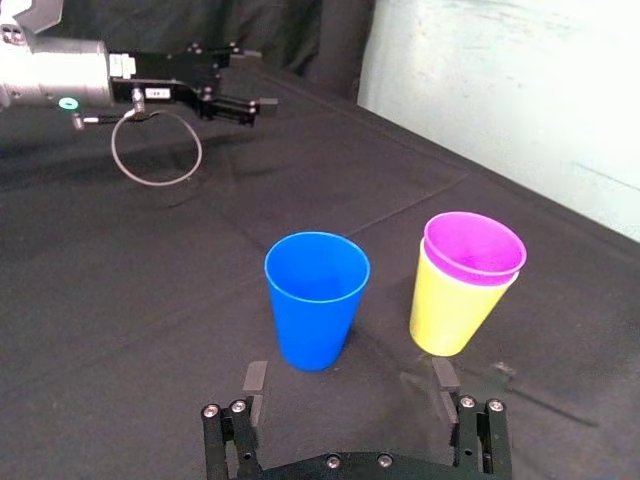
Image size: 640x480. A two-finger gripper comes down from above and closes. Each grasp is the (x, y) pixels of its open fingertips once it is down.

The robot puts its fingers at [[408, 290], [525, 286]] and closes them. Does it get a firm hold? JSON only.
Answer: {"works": true}

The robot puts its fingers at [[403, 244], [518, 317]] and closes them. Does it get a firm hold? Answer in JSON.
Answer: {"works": true}

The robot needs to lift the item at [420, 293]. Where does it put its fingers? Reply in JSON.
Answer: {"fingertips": [[402, 251], [524, 298]]}

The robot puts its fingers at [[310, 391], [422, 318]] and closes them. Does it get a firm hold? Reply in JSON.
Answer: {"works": false, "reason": "misses"}

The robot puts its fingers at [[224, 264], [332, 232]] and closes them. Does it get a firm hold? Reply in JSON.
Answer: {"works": false, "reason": "misses"}

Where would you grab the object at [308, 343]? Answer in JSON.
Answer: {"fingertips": [[249, 290], [378, 303]]}

